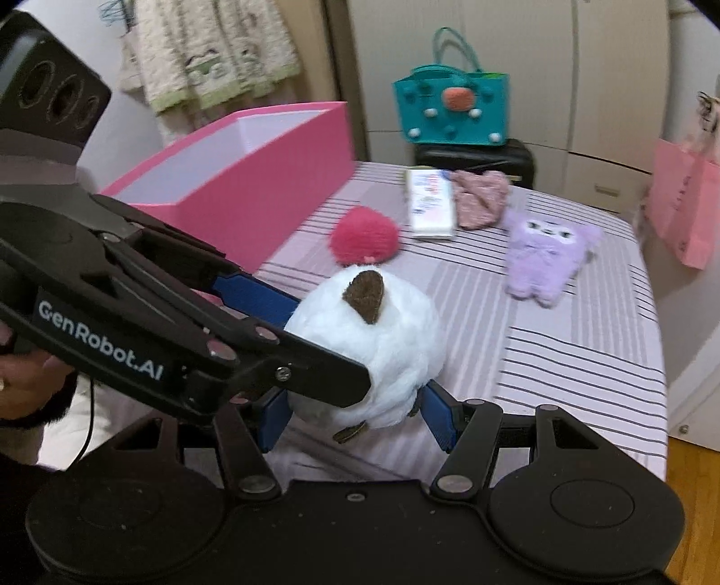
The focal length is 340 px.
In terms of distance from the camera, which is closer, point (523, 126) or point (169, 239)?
point (169, 239)

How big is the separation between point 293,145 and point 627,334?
0.352 metres

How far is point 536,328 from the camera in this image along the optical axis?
22.5cm

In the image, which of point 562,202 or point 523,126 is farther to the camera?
point 523,126

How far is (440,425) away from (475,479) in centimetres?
5.8

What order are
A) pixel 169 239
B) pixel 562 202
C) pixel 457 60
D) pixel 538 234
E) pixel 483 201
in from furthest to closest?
pixel 457 60 > pixel 562 202 > pixel 483 201 > pixel 538 234 > pixel 169 239

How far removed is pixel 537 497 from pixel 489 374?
164 mm

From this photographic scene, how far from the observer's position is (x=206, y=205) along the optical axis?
23.3cm

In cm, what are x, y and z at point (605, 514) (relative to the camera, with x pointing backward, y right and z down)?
(-4.0, 4.6, 3.7)

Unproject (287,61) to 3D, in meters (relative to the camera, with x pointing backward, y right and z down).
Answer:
(-0.877, -0.226, -0.841)

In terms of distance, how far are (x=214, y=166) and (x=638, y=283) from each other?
559 mm

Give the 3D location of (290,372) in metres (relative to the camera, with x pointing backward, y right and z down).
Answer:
(-0.098, -0.019, 0.018)

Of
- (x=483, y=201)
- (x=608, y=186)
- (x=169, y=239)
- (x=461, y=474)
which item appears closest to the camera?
(x=461, y=474)

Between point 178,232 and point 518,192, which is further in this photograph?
point 518,192

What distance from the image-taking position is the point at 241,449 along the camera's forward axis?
0.075 meters

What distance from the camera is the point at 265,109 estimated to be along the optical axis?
0.412 m

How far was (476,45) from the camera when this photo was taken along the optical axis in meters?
0.691

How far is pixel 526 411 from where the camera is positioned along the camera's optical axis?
7.15 inches

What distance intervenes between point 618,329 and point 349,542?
0.271 m

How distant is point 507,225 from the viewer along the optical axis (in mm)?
296

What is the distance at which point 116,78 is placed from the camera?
2.882 ft

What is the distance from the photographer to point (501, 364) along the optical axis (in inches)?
8.21

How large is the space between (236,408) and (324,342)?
45mm
